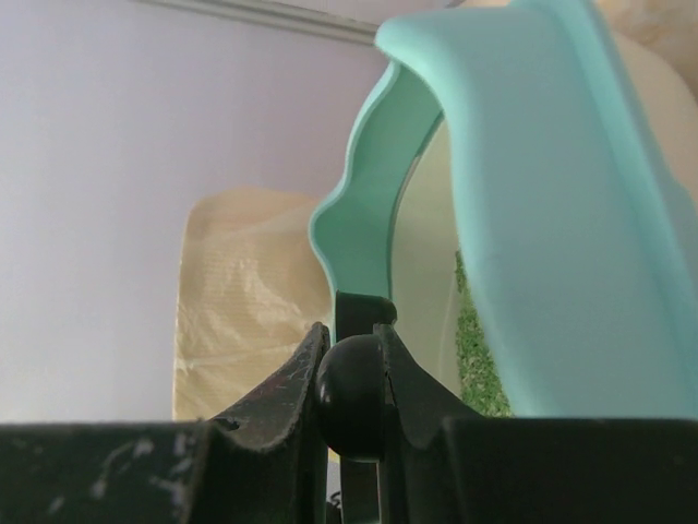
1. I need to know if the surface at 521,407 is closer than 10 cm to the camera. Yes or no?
no
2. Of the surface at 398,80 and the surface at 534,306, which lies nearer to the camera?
surface at 534,306
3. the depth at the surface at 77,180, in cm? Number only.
80.0
